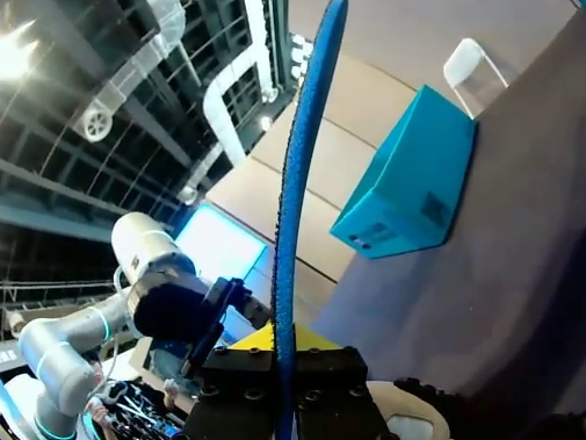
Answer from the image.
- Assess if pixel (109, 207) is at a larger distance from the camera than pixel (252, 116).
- nope
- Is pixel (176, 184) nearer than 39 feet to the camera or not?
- yep
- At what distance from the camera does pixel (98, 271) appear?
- about 14 feet
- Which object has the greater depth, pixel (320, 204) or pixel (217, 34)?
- pixel (217, 34)
